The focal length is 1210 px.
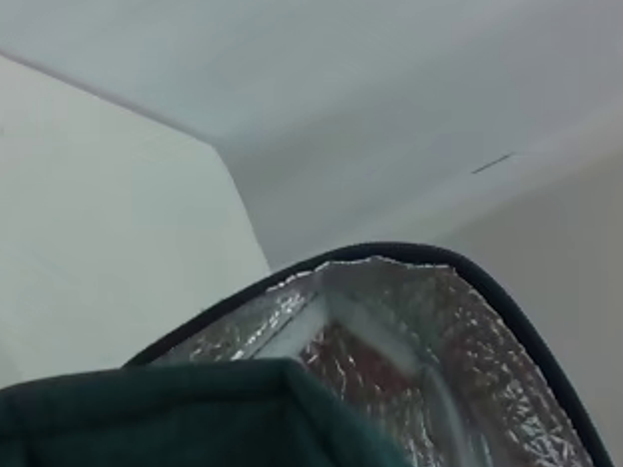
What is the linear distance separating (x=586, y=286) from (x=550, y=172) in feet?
0.49

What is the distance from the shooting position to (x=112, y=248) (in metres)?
0.61

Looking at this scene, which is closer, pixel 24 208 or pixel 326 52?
pixel 24 208

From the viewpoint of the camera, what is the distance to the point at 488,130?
107.9 centimetres

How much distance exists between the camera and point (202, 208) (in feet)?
2.51

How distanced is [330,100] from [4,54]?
1.004ft

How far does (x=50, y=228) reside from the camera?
55.2 cm

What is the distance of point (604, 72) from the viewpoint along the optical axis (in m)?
1.05

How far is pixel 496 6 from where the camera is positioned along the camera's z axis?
79.7cm

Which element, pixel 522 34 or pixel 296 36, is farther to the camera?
pixel 522 34

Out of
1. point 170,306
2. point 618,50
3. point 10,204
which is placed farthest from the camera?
point 618,50

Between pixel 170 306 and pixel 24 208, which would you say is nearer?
pixel 24 208

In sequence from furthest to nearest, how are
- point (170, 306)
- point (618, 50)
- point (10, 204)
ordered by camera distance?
point (618, 50)
point (170, 306)
point (10, 204)

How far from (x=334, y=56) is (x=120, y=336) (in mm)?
270

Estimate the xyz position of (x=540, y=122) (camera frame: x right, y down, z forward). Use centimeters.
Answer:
(20.1, -9.7, 112.6)

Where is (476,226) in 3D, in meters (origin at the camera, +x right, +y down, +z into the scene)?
(0.188, -0.007, 1.434)

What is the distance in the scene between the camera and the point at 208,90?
738mm

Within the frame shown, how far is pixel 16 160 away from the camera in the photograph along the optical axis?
549 millimetres

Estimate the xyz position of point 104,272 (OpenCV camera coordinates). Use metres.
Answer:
(-0.100, 0.018, 0.585)

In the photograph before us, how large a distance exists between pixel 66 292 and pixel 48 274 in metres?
0.01

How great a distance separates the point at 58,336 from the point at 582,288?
3.253 ft

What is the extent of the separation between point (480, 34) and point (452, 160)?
11.85 inches

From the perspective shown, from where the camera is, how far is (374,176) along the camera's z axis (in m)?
1.08
